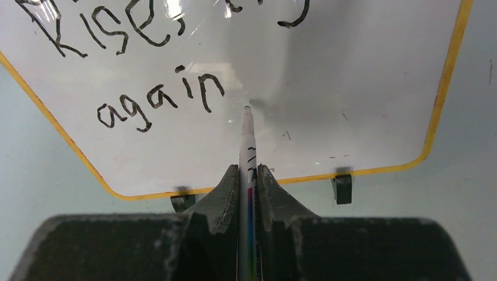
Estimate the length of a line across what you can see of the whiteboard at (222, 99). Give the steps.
Physical size ≈ 30.3 cm
Edge pixels: (33, 99), (443, 99)
Apparent size = 443 - 33 = 410 px
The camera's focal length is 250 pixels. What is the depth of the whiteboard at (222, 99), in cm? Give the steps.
Depth = focal length × physical size / apparent size = 250 × 30.3 / 410 = 18.5 cm
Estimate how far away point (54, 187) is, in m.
0.304
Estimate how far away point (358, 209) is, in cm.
23.7
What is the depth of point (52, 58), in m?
0.171
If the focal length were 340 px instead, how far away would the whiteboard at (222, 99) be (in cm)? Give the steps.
Depth = focal length × physical size / apparent size = 340 × 30.3 / 410 = 25.1 cm
